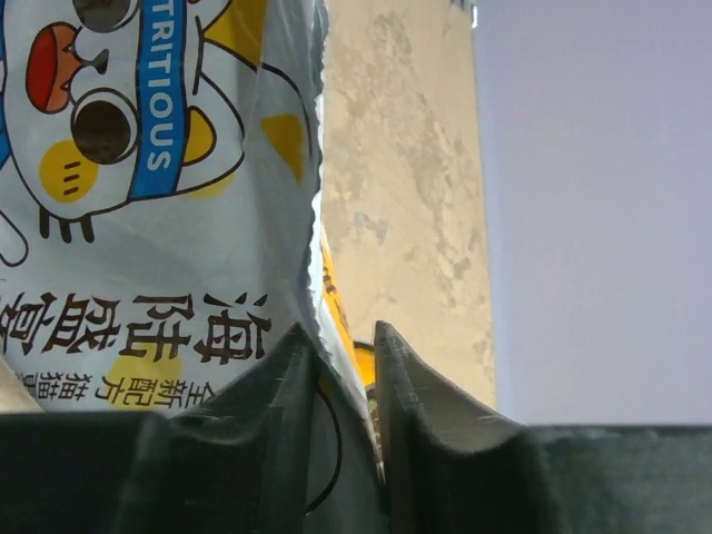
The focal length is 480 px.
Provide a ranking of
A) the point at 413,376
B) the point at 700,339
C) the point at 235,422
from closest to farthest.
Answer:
the point at 235,422
the point at 413,376
the point at 700,339

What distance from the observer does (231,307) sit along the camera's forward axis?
0.142m

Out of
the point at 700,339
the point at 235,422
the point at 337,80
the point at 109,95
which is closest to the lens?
the point at 235,422

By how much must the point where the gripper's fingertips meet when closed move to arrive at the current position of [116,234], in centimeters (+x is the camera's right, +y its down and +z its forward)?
(-7.5, -3.9, 0.9)

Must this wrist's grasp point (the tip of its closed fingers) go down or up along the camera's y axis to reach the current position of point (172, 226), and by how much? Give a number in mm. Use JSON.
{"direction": "up", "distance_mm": 41}

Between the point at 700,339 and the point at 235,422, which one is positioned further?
the point at 700,339

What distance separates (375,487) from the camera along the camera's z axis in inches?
4.42

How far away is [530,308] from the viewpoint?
0.720 m

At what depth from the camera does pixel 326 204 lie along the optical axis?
0.506m

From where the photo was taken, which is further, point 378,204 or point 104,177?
point 378,204

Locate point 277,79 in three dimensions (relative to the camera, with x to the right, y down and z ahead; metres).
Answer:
(-0.022, -0.053, 0.137)

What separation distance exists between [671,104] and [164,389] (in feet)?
2.270

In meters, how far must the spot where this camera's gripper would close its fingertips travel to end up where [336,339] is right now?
0.026

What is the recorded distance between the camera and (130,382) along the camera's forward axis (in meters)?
0.142

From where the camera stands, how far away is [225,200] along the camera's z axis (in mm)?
148

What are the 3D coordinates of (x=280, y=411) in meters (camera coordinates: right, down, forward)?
(-0.013, 0.025, 0.082)

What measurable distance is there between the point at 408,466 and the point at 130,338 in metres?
0.106

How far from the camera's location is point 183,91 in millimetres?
157

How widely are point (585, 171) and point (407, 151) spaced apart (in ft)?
0.857

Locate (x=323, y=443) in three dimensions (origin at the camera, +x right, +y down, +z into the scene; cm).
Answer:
(-0.8, 4.4, 11.9)

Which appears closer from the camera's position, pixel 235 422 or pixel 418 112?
pixel 235 422

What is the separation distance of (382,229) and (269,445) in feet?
1.647

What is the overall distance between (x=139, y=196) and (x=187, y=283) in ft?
0.115

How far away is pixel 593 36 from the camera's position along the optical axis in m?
0.669

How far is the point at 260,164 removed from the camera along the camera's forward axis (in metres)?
0.143

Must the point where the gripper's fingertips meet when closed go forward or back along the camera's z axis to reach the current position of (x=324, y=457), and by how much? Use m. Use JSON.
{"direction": "back", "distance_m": 0.030}

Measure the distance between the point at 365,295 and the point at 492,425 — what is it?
1.526ft
